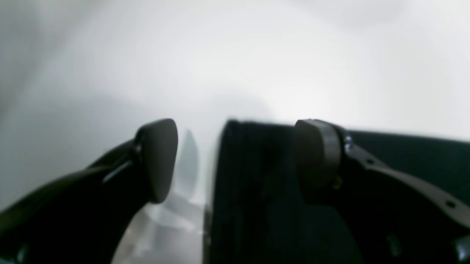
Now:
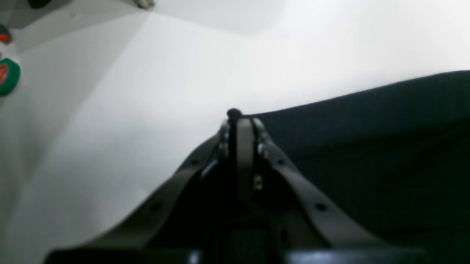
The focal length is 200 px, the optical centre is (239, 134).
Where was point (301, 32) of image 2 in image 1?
[438, 50]
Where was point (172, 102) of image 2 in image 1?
[189, 128]
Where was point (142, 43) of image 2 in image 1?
out of view
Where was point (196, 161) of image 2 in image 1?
on the gripper
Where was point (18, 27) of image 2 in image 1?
out of view
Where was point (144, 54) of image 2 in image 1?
[146, 19]
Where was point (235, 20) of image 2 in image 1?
out of view
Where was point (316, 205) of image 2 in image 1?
on the gripper
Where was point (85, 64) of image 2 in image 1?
[35, 14]
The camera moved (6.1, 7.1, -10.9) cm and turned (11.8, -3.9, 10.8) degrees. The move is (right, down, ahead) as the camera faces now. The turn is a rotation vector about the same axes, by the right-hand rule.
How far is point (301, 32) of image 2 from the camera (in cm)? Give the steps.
Same point in image 1: (438, 50)
Lens distortion: too large to triangulate
Depth by eye ≈ 25.0 cm
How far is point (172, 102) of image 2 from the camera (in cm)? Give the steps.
Same point in image 1: (189, 128)
Lens distortion: small
Corrected for the turn = (189, 128) rotated by (-11.8, 3.9, -10.8) degrees = (206, 177)
Shift in y = 177 - 102 = 75 px
Pixels from centre = 177 - 134 = 43 px
Depth = (focal length · move down - pixels from centre · move ahead) / shift = (200 · 7.1 - 43 · (-10.9)) / 75 = (1420 - (-468.7)) / 75 = 1888.7 / 75 = 25.2 cm
